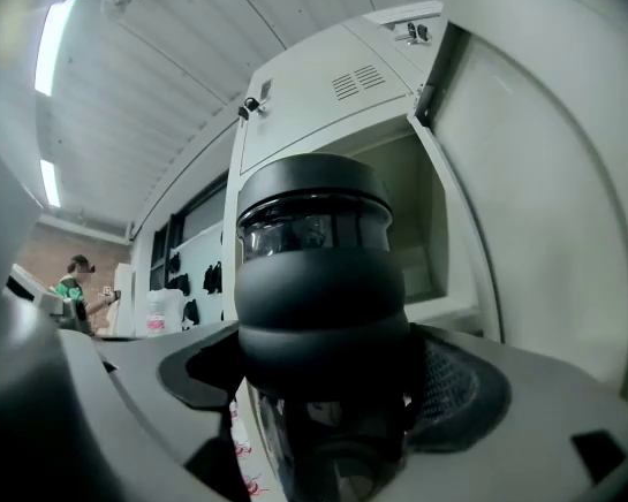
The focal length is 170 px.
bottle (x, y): (315, 274)
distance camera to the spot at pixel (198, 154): 161.1 centimeters
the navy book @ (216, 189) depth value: no navy book in this image
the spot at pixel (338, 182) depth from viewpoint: 8.4 centimeters
